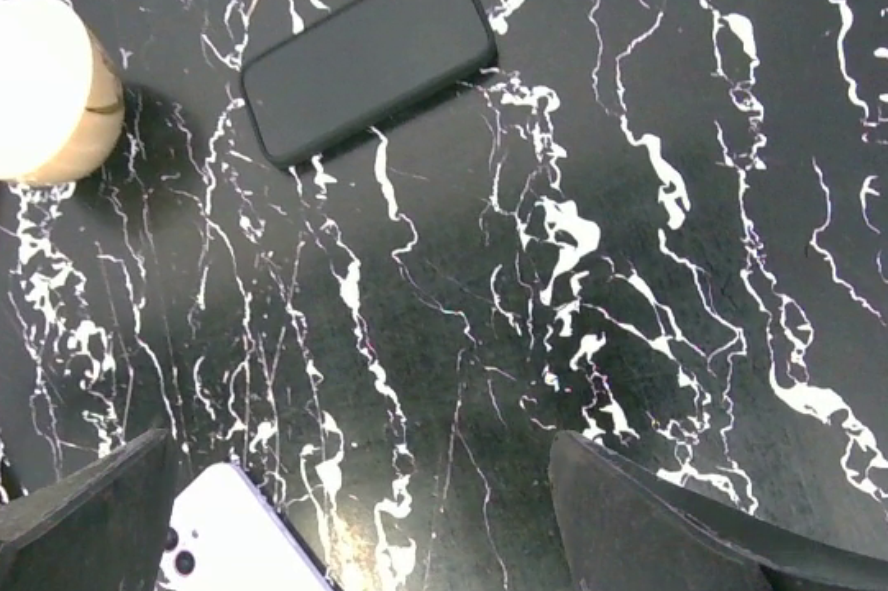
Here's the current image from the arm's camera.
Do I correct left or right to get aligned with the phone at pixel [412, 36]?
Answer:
Right.
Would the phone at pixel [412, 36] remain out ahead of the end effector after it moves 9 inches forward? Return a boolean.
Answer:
True
